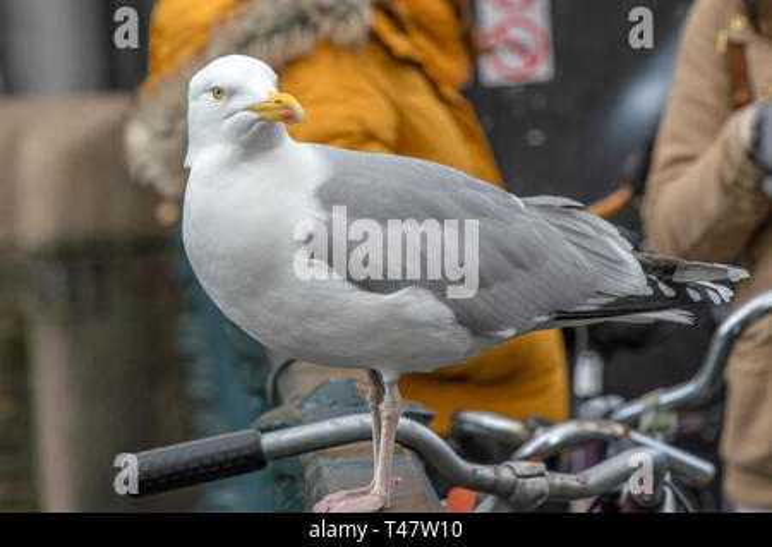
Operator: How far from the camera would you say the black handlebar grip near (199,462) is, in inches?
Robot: The camera is 56.8 in from the black handlebar grip near (199,462).
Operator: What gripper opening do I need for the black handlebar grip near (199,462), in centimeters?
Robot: Around 3.7 cm across.
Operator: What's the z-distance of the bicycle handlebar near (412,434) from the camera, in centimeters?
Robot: It's roughly 155.4 cm from the lens.
